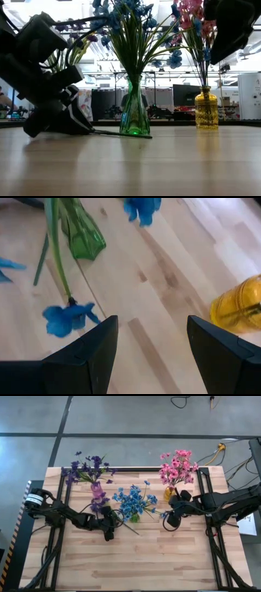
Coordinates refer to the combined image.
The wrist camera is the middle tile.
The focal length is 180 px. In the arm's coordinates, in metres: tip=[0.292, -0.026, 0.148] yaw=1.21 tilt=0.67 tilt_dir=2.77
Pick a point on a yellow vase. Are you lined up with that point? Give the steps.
Yellow vase: at (255, 304)
Spot straight below the gripper: (146, 339)
Error right in the image ≈ 0.117 m
Error up in the image ≈ 0.032 m
Image right, in the arm's axes = (cos(yaw), sin(yaw)) = (cos(1.21), sin(1.21)) = (0.353, 0.936)
Image up, in the arm's axes = (-sin(yaw), cos(yaw)) = (-0.936, 0.353)
Move = error right · image right + error up · image up = 0.117 · (0.353, 0.936) + 0.032 · (-0.936, 0.353) = (0.011, 0.121) m
Target = tip + move = (0.292, -0.026) + (0.011, 0.121) = (0.303, 0.095) m
Length of the move = √(0.011² + 0.121²) = 0.121 m
Lined up (within 0.02 m)? 0.121 ≥ 0.02, so no
